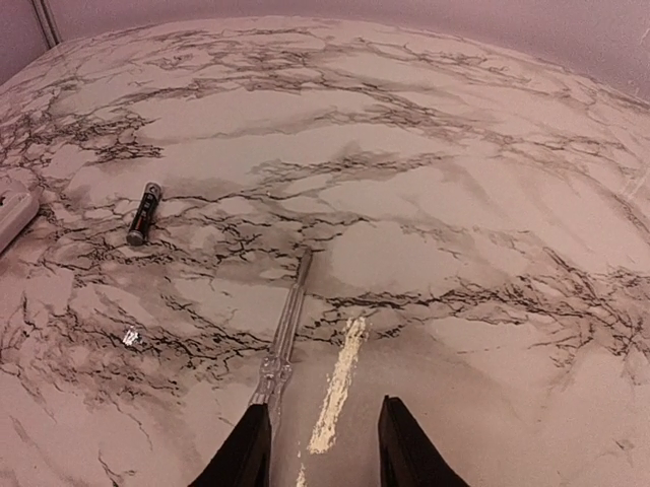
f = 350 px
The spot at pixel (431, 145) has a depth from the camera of 22.4 centimeters.
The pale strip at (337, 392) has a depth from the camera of 13.1 centimeters.
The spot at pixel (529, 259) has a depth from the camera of 16.6 centimeters.
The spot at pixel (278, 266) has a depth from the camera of 16.8 centimeters.
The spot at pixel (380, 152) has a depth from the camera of 22.0 centimeters.
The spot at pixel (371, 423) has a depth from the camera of 12.2 centimeters.
